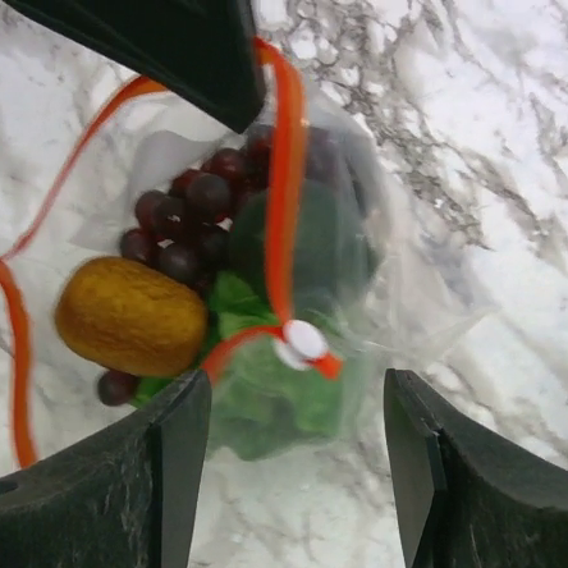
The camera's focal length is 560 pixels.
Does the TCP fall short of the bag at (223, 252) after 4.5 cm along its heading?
Yep.
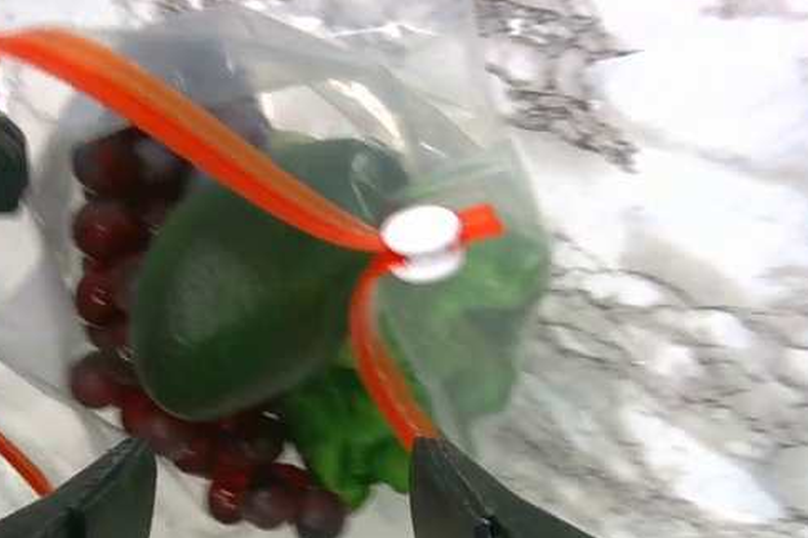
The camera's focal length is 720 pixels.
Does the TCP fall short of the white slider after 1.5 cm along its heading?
Yep.
